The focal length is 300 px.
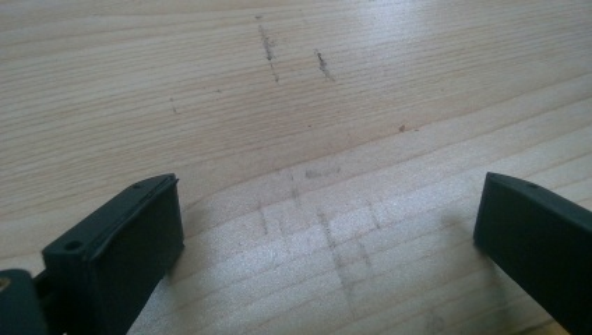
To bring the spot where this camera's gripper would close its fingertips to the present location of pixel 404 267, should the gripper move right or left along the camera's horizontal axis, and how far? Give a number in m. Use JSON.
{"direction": "right", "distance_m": 0.024}

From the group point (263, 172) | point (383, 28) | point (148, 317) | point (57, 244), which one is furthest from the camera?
point (383, 28)

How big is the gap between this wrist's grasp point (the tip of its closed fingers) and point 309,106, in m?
0.033

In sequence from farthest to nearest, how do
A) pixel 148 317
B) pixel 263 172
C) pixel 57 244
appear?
1. pixel 263 172
2. pixel 148 317
3. pixel 57 244

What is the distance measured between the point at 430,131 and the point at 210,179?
0.084m

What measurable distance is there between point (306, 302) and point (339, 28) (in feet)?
0.385

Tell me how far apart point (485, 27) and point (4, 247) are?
209 millimetres

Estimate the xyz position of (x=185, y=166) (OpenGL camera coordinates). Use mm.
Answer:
(-41, 0, -110)

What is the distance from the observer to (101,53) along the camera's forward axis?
13.4cm

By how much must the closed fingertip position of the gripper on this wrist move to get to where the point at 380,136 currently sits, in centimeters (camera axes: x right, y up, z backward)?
(2.2, 1.9, -0.2)

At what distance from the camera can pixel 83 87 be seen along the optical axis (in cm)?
12.6

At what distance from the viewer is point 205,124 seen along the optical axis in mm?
118

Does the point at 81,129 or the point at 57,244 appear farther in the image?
the point at 81,129

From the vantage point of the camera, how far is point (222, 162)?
0.110 metres

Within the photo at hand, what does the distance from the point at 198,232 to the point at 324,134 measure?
0.057m

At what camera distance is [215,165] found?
11.0 cm

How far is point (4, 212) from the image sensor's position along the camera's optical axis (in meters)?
0.102

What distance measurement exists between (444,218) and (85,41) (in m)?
0.168

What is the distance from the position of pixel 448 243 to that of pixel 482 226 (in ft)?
0.045

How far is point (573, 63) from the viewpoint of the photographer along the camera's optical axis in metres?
0.130

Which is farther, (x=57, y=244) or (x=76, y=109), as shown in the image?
(x=76, y=109)

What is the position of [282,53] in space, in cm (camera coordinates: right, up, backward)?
(-0.6, 5.0, -13.4)

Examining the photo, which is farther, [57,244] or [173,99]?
[173,99]

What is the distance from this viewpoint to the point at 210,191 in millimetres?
106

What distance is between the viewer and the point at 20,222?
10.1 cm

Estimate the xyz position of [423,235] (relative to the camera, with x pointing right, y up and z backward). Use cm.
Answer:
(4.1, -2.2, -9.8)

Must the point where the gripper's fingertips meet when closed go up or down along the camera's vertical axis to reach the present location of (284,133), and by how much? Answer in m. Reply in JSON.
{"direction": "up", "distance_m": 0.020}
